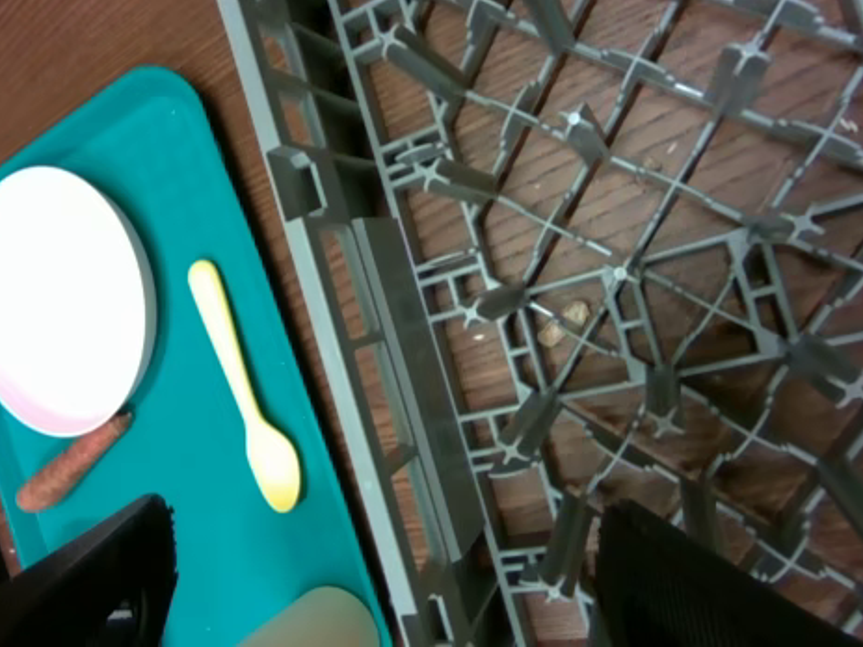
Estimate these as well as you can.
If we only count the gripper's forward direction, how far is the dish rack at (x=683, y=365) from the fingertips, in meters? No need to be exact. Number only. 0.16
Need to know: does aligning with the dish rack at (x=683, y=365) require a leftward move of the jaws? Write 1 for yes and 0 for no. 0
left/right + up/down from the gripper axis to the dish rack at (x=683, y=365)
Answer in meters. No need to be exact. right 0.13, then down 0.06
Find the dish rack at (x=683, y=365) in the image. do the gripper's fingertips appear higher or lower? lower
